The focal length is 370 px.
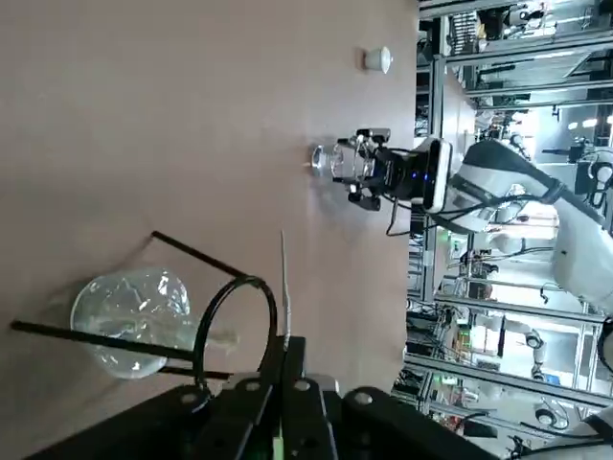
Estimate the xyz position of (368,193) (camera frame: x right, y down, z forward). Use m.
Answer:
(0.102, -0.072, 0.630)

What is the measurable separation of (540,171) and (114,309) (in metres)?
0.663

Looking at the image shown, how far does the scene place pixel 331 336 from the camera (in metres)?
0.713

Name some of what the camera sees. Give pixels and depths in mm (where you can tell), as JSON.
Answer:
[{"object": "tripod ring", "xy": [237, 316]}, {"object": "lamp", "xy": [129, 310], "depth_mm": 255}]

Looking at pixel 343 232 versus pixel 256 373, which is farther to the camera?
pixel 343 232

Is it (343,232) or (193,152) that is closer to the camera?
(193,152)

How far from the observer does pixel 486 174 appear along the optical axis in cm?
63.8

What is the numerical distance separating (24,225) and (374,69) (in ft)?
2.310

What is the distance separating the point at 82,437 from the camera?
0.087 m

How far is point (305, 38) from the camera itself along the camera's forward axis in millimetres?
528

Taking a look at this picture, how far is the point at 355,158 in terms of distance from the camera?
58.2 centimetres

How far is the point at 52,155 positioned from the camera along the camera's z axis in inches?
9.44

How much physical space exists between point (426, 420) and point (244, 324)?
37.6cm

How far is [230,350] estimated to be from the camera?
1.406ft

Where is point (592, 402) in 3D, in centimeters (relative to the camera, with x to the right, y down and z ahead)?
(102.0, 59.8, 132.4)

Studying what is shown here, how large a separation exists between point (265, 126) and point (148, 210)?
20.1cm

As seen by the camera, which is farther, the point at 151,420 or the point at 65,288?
the point at 65,288

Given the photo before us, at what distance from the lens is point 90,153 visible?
0.262 m
